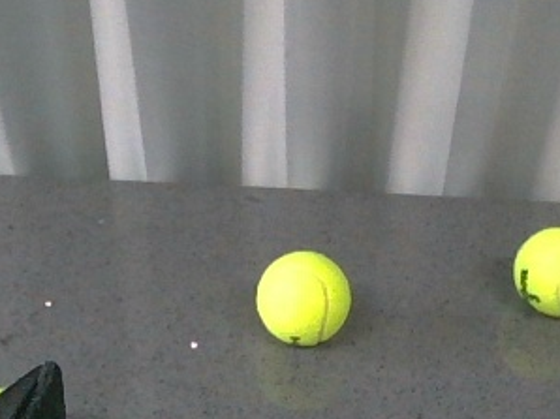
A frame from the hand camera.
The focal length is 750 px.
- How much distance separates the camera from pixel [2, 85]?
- The camera is 73.6 cm from pixel [2, 85].
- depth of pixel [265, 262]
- I'd say 64.2 cm.
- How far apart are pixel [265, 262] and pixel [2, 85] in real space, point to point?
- Close to 31.9 cm.
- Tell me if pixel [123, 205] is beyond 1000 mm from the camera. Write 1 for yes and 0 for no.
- 0
